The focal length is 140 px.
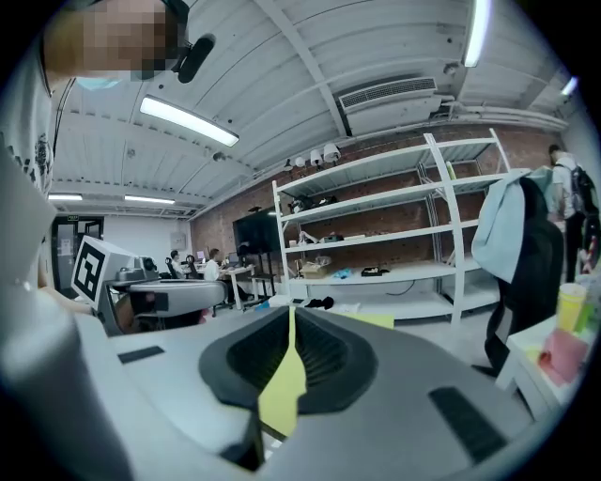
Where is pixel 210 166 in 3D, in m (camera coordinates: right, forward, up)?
(-1.656, 2.477, 1.501)

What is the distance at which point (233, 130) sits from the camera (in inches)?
66.87

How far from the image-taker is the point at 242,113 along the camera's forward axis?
4.745 feet

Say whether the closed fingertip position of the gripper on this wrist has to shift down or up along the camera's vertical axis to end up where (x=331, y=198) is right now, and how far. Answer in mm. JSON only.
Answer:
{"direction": "up", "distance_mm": 526}

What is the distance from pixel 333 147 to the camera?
4.913 feet

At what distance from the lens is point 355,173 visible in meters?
1.614

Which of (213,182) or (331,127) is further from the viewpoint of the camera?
(213,182)

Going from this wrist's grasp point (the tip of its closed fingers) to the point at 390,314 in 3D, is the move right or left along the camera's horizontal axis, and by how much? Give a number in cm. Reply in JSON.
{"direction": "right", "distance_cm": 105.4}

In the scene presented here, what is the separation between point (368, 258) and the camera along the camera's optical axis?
188.6cm

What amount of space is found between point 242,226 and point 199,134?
5.552 ft

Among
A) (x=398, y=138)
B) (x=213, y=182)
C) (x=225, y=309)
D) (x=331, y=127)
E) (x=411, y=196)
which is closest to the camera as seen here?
(x=411, y=196)

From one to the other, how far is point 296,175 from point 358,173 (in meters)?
1.196

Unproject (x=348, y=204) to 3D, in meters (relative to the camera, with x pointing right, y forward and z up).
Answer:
(0.605, 1.422, 0.381)

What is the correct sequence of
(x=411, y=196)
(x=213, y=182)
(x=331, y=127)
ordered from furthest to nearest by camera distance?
(x=213, y=182), (x=331, y=127), (x=411, y=196)

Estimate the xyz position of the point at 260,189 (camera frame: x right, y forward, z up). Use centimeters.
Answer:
(-66.7, 287.6, 108.0)

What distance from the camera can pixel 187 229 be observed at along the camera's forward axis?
4745mm

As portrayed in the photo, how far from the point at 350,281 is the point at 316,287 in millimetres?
942

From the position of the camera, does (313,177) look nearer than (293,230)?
Yes

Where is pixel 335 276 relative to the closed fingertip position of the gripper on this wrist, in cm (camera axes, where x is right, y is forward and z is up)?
(51.0, 145.7, -36.9)

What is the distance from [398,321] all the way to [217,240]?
425.9 cm

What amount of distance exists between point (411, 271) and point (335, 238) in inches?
35.14

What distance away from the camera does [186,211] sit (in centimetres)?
436.5

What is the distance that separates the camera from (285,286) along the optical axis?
261.1 centimetres

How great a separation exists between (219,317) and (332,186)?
9.326ft

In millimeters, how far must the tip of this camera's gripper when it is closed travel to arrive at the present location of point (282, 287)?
2691

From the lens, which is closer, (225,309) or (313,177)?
(313,177)

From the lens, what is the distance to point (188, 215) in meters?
4.472
